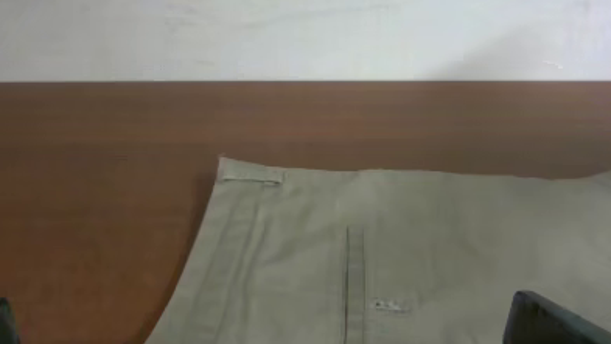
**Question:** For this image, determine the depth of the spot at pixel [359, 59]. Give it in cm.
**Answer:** 62.6 centimetres

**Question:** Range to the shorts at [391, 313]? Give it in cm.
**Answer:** 32.9 centimetres

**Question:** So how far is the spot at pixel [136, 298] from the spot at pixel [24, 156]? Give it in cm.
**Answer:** 22.6 centimetres

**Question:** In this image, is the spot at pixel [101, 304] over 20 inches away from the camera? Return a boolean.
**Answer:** false

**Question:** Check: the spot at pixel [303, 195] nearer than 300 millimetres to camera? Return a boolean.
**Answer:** false

